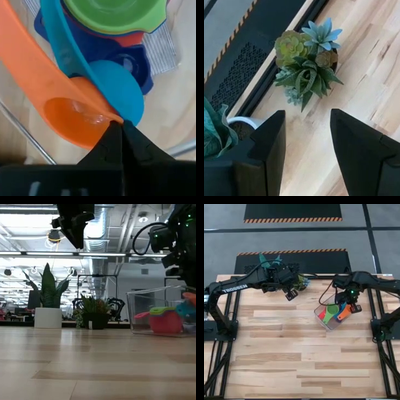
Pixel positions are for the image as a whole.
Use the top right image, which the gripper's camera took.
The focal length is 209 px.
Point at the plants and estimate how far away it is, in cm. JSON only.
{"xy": [307, 61], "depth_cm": 28.4}
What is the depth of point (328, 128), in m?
0.36
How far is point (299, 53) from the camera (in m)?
0.33
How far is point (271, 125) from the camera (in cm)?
8.4
